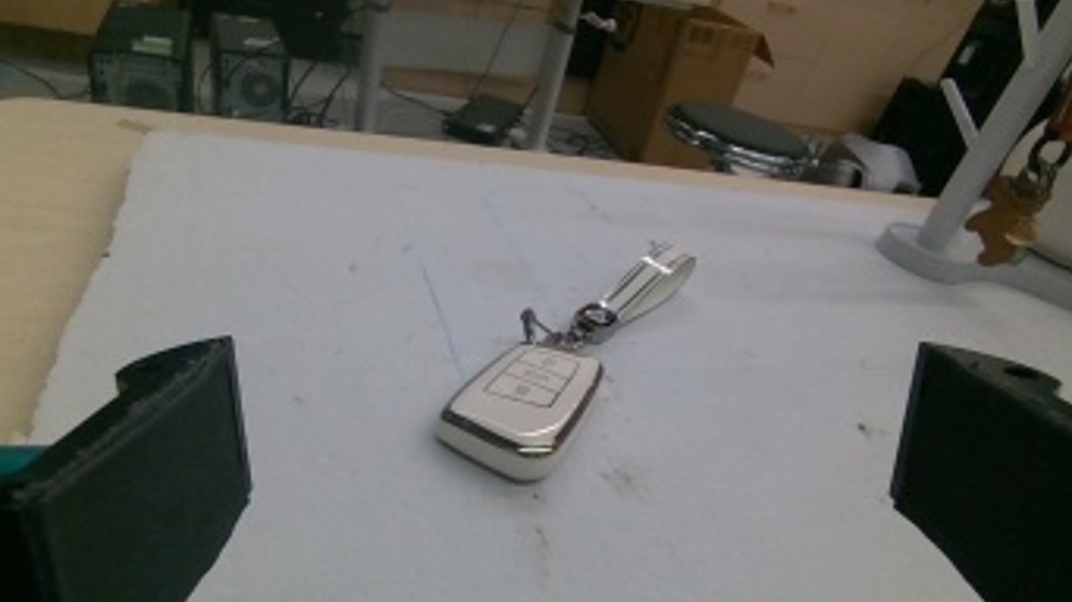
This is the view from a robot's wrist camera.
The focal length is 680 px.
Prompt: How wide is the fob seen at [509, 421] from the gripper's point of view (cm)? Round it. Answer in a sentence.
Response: My estimate is 4 centimetres.

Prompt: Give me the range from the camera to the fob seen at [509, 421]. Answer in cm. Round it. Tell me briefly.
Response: Maybe 22 centimetres.

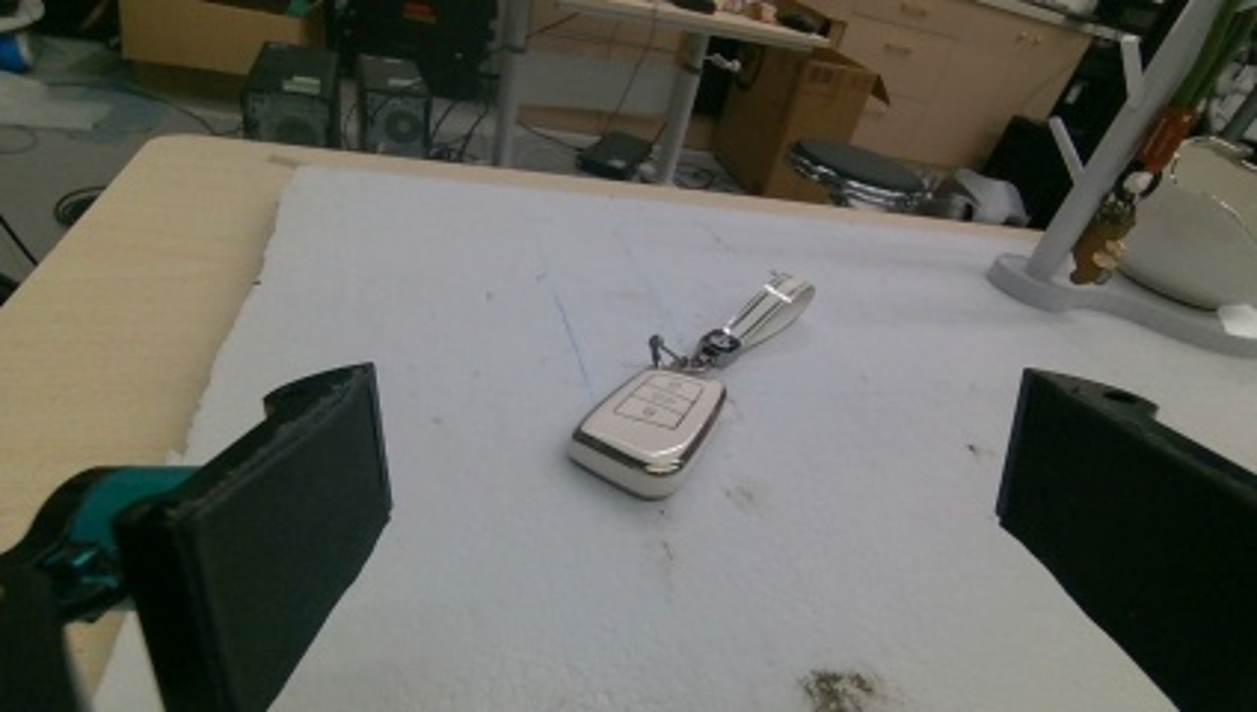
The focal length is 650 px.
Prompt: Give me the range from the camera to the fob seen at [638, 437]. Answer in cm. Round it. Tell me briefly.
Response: Maybe 22 centimetres.

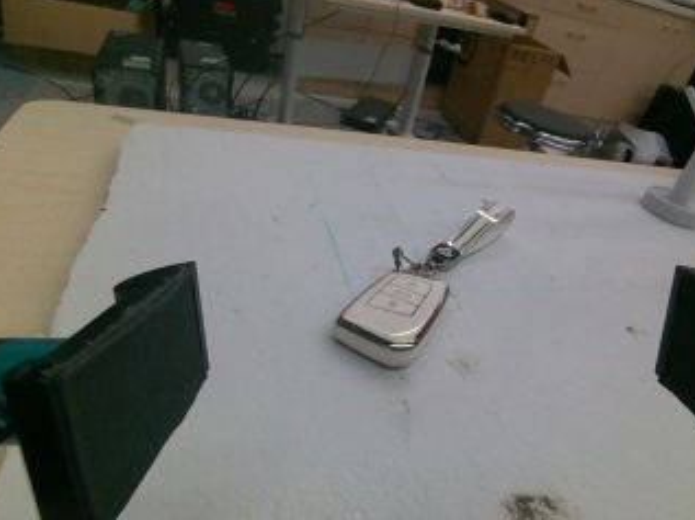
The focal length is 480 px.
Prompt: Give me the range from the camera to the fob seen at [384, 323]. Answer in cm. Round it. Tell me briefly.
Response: Maybe 22 centimetres.

